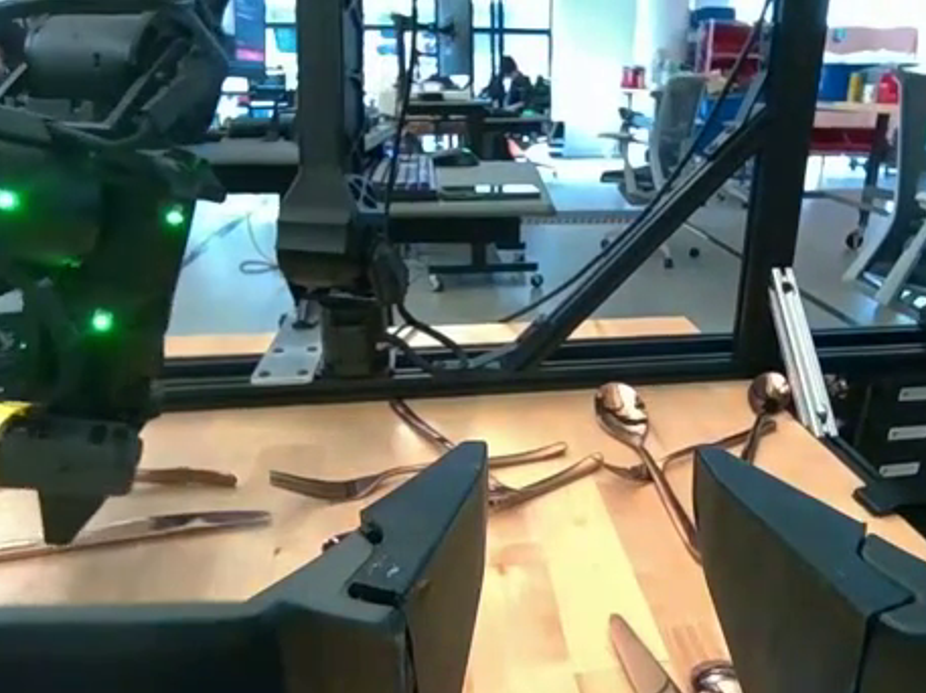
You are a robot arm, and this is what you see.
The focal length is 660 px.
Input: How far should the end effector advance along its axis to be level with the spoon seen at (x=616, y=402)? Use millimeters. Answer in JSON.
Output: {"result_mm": 384}
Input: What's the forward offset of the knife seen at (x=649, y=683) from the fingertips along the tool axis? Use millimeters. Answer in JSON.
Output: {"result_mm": 134}
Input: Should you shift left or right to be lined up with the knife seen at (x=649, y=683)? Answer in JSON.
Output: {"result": "right"}
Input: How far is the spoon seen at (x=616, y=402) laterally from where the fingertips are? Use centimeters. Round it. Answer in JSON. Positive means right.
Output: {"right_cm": 5}
